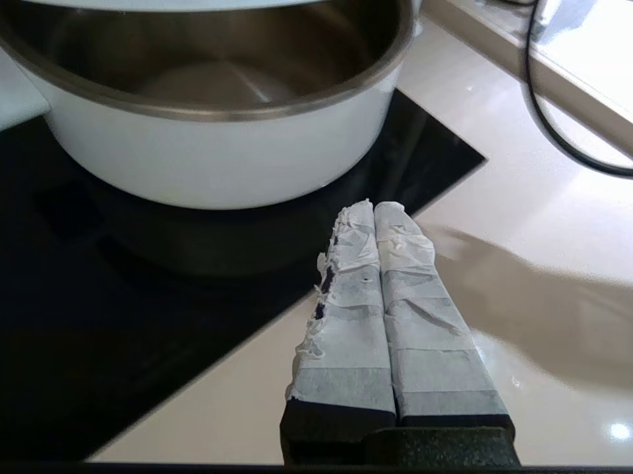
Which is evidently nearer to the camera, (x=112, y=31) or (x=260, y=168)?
(x=260, y=168)

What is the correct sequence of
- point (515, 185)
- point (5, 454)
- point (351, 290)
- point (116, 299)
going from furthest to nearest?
point (515, 185) → point (116, 299) → point (5, 454) → point (351, 290)

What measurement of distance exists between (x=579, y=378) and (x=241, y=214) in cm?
29.7

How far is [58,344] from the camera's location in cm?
29.4

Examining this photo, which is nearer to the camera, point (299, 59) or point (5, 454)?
point (5, 454)

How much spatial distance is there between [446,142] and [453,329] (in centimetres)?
37.5

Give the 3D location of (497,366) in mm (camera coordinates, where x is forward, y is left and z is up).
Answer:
(312, -136, -97)

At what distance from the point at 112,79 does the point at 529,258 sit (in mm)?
417

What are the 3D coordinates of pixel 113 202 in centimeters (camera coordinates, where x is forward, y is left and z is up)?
(35.9, 16.6, 2.8)

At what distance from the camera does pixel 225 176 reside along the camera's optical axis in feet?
1.027

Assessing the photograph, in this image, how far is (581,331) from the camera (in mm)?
331

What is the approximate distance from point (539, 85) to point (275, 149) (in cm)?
35.7

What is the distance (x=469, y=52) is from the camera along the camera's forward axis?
51.8cm

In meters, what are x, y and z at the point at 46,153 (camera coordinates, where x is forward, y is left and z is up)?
(0.375, 0.229, 0.071)

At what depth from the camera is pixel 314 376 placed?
8.1cm

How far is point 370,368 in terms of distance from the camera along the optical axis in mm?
82

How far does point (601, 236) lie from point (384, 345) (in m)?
0.389

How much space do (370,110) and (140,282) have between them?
22.0 cm

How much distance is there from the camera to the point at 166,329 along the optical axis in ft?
1.012

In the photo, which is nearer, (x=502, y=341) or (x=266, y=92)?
(x=502, y=341)

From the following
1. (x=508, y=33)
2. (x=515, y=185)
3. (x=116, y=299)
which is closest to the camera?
(x=116, y=299)

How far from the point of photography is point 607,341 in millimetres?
329

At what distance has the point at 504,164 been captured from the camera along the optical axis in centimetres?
42.2
